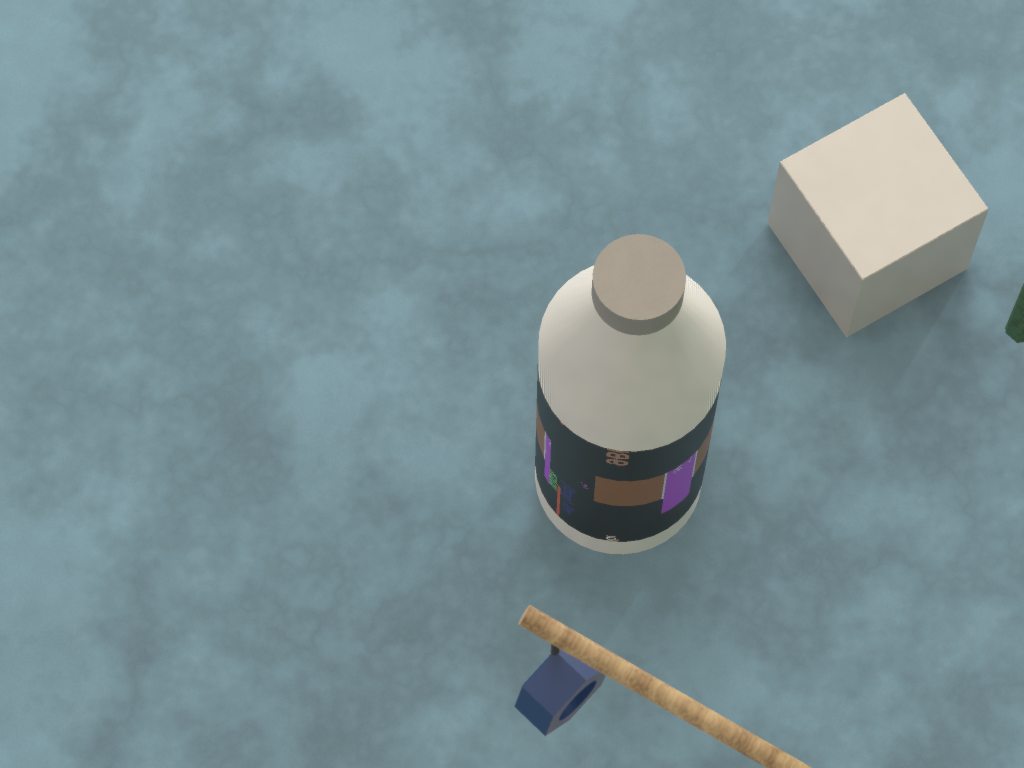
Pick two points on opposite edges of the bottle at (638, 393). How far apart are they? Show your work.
Actual span ~ 6.2 cm
Endpoints: (537, 390), (717, 397)
Span in the image = sqrt((717 - 537)**2 + (397 - 390)**2) = 180 px
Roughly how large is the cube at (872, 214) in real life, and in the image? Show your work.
Actual span ~ 7.6 cm
Endpoints: (798, 266), (952, 160)
Span in the image = sqrt((952 - 798)**2 + (266 - 160)**2) = 187 px
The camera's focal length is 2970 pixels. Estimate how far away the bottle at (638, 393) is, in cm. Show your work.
Depth = focal length * actual span / span in the image = 2970 * 6.2 / 180 = 102.3 cm
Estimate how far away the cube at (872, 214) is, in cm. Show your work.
Depth = focal length * actual span / span in the image = 2970 * 7.6 / 187 = 120.7 cm
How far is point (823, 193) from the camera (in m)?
1.109
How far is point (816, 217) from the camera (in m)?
1.108
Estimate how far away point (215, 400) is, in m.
1.139
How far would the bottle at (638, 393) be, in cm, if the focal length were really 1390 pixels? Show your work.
Depth = focal length * actual span / span in the image = 1390 * 6.2 / 180 = 47.9 cm
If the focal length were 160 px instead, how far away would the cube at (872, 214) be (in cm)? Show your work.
Depth = focal length * actual span / span in the image = 160 * 7.6 / 187 = 6.5 cm
